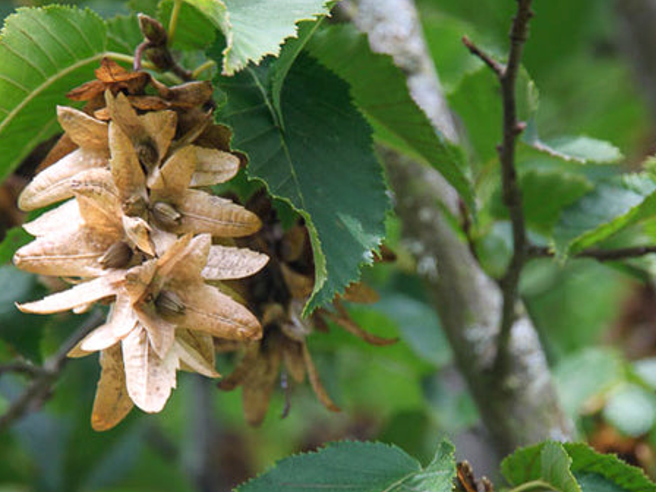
Input: From where this photo was taken, how far away is the shaded leaf near (312, 164)?
(1) 679 millimetres
(2) 77 millimetres
(3) 159 millimetres
(4) 329 millimetres
Output: 4
